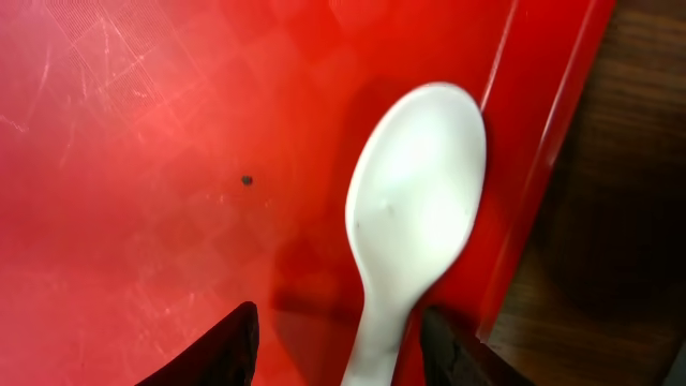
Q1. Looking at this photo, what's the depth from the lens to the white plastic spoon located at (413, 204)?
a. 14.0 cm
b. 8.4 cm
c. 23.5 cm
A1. b

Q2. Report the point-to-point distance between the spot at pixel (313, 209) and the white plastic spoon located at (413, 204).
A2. 2.6 cm

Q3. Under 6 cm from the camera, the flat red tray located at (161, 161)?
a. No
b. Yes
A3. a

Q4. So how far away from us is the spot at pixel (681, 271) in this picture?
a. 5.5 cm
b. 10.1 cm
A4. b

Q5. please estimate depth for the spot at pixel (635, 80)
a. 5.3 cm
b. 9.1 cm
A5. b

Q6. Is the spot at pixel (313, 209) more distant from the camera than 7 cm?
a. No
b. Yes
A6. b

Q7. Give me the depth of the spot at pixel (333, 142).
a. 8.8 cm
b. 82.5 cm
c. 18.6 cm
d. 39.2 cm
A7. a

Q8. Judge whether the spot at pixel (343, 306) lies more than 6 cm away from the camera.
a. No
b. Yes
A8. b

